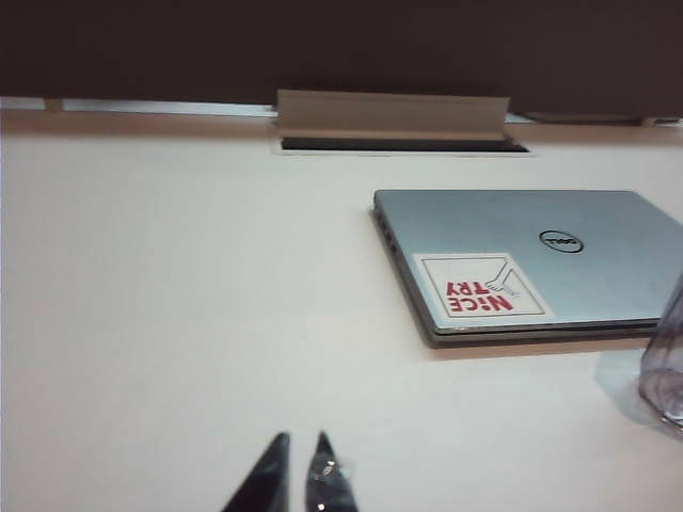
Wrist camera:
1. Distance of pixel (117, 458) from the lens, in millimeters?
265
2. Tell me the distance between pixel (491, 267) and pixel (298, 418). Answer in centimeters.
21.6
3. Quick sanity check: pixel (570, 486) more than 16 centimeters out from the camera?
Yes
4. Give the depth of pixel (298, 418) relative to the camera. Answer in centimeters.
29.6
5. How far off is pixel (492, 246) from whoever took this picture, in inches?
17.6
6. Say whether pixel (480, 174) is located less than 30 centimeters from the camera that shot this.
No
